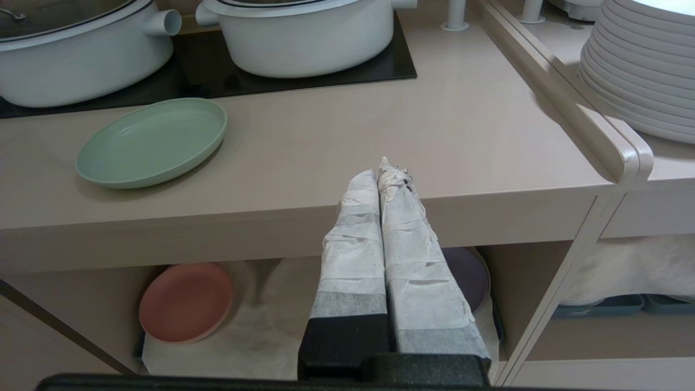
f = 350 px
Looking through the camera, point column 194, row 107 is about 51.4cm away.
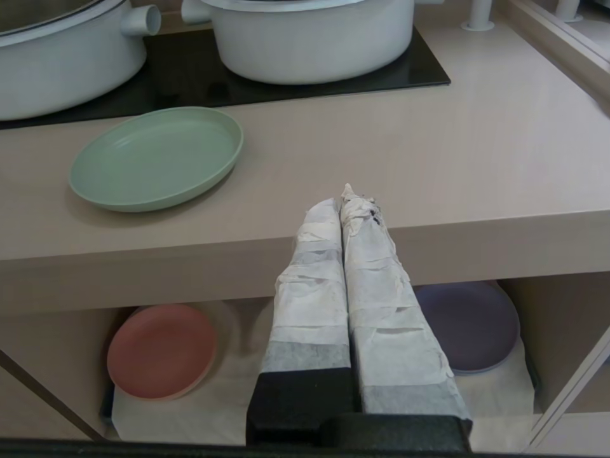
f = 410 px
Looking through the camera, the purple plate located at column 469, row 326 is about 70.3cm away.
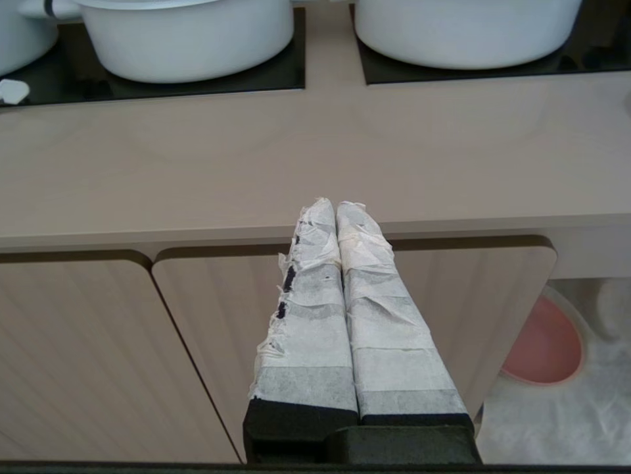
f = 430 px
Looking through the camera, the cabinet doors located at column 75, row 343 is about 48.9cm away.
